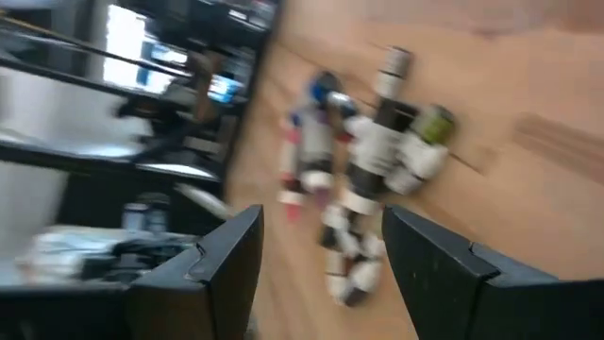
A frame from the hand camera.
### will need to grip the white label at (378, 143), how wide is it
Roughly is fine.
3 cm

